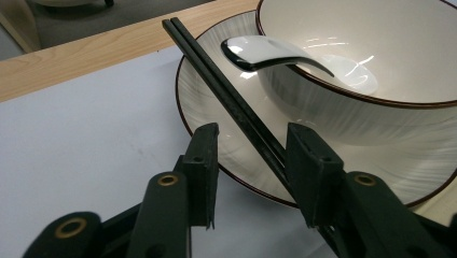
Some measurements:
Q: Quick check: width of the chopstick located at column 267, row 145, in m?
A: 0.011 m
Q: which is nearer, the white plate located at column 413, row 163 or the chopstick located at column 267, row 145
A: The chopstick
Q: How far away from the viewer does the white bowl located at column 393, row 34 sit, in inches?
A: 5.9 in
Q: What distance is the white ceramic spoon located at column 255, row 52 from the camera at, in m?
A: 0.080 m
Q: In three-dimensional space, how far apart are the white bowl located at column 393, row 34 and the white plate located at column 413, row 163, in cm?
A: 8.2 cm
